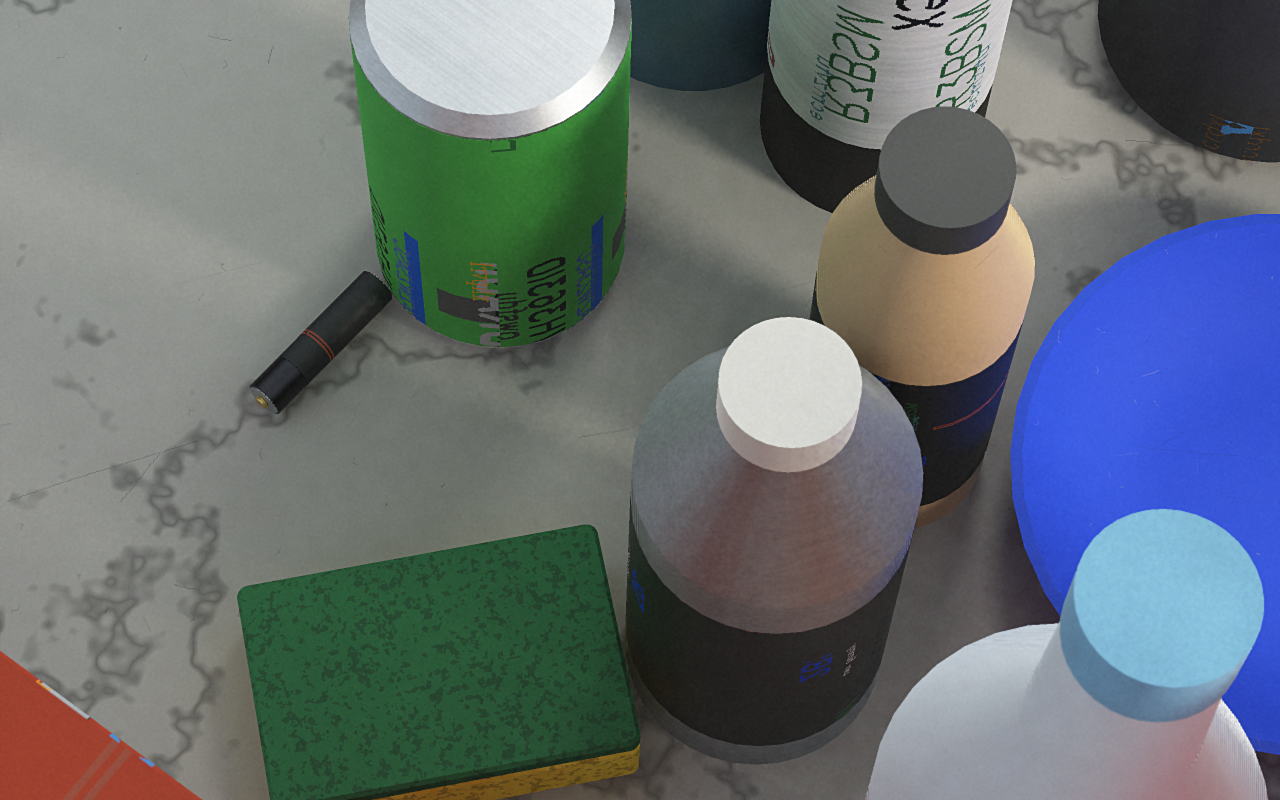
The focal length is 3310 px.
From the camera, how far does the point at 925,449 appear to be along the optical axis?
802 millimetres

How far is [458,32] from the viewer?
2.517 feet

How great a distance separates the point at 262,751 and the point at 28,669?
7.3 centimetres

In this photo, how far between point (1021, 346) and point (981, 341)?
120 mm

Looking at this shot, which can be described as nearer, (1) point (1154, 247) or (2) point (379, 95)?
(2) point (379, 95)

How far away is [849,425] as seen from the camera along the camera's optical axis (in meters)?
0.69

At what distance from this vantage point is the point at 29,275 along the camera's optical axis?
2.872 ft

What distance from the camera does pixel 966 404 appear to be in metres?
0.78

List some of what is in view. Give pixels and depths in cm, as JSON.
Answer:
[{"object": "bottle", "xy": [933, 287], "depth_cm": 73.8}]

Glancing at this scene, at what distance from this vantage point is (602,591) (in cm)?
81.4

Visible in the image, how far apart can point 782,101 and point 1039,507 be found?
0.12 meters

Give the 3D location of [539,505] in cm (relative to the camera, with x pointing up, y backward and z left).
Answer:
(-2.7, -85.1, 2.6)

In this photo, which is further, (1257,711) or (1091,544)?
(1257,711)

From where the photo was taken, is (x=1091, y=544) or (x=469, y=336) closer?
(x=1091, y=544)

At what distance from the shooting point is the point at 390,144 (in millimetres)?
784

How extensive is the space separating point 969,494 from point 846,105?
106 mm

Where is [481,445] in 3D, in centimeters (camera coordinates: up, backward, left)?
(-1.2, -85.8, 4.1)

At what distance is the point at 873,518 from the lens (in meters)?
0.72
